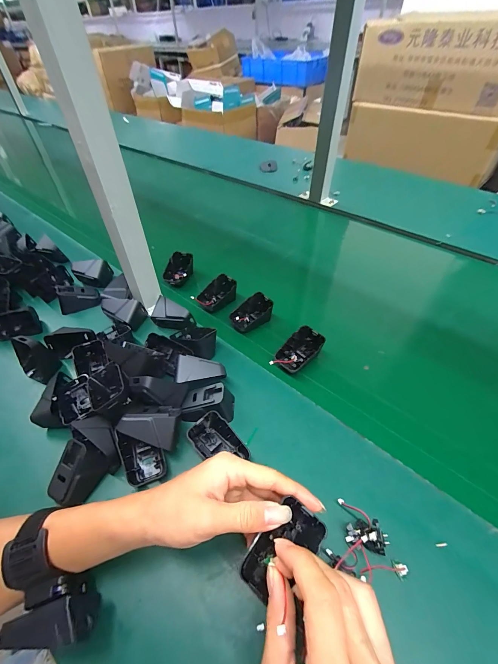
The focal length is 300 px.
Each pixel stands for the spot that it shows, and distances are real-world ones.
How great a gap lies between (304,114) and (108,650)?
2369 mm

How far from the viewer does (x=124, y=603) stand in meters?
0.244

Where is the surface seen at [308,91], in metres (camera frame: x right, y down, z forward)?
(0.355, -1.447, 1.974)

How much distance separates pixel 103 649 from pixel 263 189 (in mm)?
996

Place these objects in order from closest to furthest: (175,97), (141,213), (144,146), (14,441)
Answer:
(14,441)
(141,213)
(144,146)
(175,97)

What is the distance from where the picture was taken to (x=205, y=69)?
202.8 cm

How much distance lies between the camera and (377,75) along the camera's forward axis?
1182 millimetres

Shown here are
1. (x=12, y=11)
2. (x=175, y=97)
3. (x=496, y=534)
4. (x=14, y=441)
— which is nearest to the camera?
(x=496, y=534)

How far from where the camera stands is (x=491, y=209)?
2.552 feet

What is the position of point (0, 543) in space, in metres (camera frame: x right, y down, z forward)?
(-0.206, 0.176, 0.221)

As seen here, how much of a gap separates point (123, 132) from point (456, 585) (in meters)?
1.523

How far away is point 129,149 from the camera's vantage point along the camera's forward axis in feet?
3.704

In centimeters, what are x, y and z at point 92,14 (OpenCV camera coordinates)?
(-94.9, -188.2, 190.8)

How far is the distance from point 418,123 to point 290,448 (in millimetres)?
1288

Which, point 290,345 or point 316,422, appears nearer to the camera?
point 316,422

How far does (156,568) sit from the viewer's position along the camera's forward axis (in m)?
0.266

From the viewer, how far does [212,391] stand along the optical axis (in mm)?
381

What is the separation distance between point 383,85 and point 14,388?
59.25 inches

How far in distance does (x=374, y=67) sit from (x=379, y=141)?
0.227m

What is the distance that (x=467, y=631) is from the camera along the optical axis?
237mm

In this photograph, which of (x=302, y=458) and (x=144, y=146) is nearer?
(x=302, y=458)

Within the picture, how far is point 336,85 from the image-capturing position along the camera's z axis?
2.147 ft

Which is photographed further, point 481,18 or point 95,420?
point 481,18
